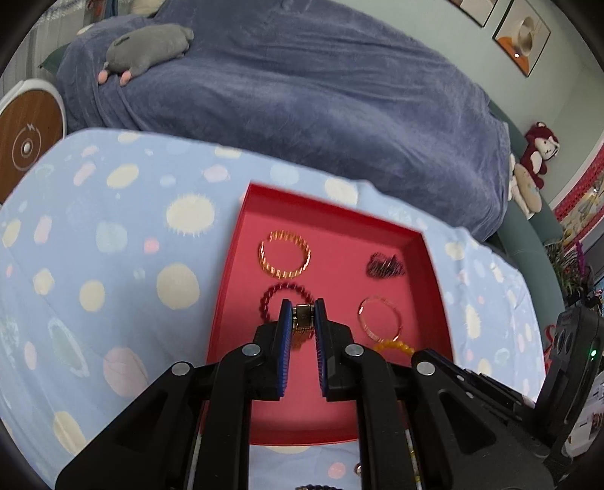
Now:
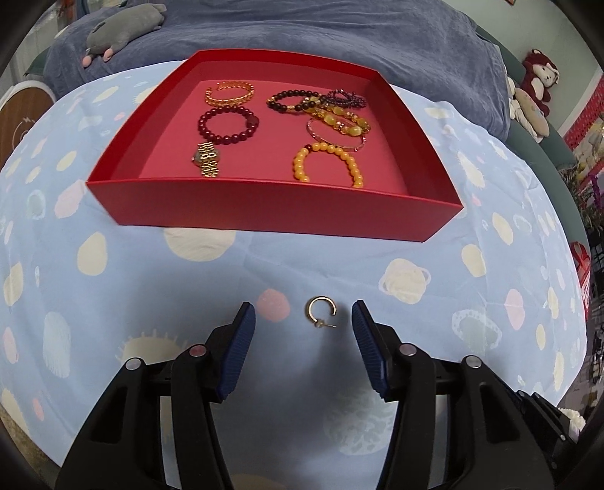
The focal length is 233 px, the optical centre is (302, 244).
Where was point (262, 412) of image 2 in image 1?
out of view
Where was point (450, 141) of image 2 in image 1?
[462, 293]
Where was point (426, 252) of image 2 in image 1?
hidden
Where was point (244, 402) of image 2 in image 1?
out of view
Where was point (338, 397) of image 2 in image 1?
out of view
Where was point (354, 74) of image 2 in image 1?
[400, 234]
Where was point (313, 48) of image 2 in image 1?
[338, 128]
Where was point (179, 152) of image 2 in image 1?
hidden
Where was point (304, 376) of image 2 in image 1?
out of view
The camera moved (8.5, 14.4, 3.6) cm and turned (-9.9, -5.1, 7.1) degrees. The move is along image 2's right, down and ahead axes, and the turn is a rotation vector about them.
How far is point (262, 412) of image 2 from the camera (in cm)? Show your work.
Same point in image 1: out of view, so can't triangulate
Estimated depth ≈ 9.9 cm
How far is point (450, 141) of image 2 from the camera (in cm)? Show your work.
Same point in image 1: (462, 293)
Lens distortion: too large to triangulate
Estimated depth ≈ 26.3 cm
